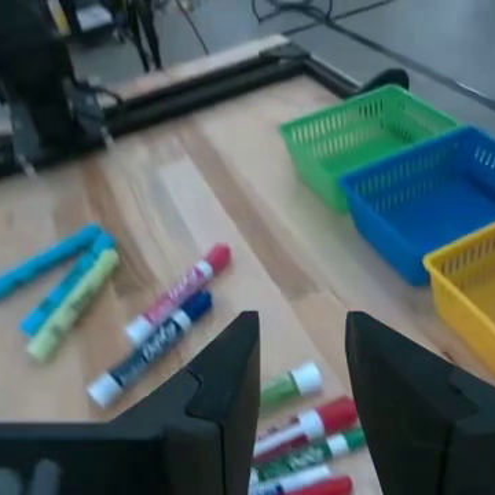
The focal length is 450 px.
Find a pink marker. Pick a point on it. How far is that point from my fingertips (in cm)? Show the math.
Where the fingertips would meet: at (303, 325), depth ~ 10.9 cm
Pink marker: at (211, 266), depth ~ 40.4 cm
Ahead = object depth - fingertip depth = 40.4 - 10.9 = 29.5 cm
Right of the fingertips ~ -5.5 cm
Down from the fingertips ~ -0.4 cm
Distance = sqrt(ahead**2 + right**2 + down**2) = sqrt(29.5**2 + (-5.5)**2 + (-0.4)**2) = 30.0 cm
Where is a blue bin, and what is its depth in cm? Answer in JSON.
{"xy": [428, 194], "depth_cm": 44.5}
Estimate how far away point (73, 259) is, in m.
0.453
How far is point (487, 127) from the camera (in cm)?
198.5
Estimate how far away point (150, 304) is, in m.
0.399
